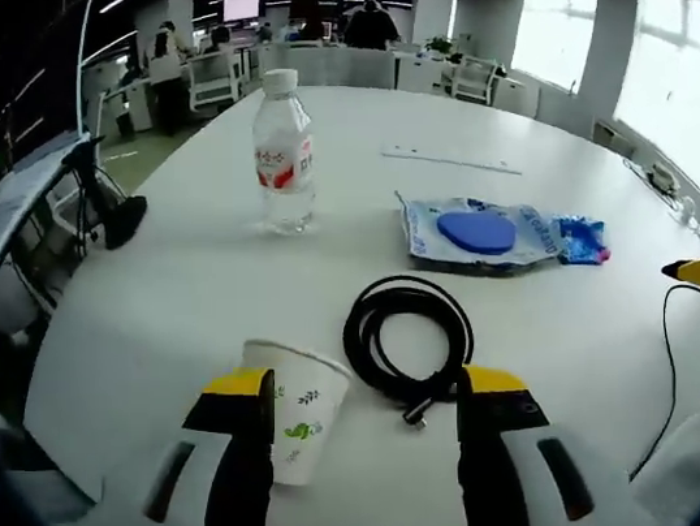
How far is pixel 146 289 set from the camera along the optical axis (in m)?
0.244

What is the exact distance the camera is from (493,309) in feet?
0.803

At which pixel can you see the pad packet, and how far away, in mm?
[478, 232], 301 mm

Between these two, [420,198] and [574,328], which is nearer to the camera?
[574,328]

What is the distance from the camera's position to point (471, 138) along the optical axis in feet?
1.833

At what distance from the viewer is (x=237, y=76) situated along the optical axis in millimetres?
2152

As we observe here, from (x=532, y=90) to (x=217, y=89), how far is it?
12.381 ft

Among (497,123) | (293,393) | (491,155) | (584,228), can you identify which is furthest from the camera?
(497,123)

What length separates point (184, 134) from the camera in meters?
2.519

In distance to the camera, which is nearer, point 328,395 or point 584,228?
point 328,395

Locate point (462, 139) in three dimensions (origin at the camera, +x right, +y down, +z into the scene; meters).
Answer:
(0.253, -0.278, 0.542)

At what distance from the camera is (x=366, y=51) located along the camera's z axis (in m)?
0.842

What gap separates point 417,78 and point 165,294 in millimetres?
3217

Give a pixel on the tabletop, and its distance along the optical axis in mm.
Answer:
(202,279), 259 mm

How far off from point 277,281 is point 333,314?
0.066 m

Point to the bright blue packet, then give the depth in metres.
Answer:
(579, 240), 0.309 metres

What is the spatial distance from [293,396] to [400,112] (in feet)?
2.351

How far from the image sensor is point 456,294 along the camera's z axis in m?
0.257

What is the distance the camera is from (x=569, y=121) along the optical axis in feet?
3.277

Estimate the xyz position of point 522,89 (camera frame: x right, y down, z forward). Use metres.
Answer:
(2.040, -2.064, 2.315)
